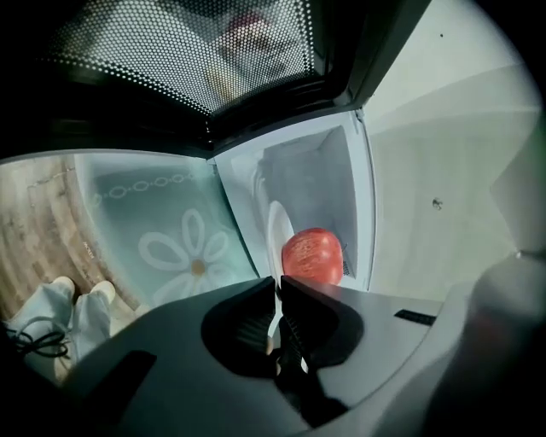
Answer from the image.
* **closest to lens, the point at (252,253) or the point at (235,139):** The point at (235,139).
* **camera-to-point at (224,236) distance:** 22 cm.
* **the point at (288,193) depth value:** 45 cm.
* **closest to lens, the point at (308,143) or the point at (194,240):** The point at (194,240).
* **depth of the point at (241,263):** 25 cm.
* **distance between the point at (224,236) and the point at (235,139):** 16 cm.
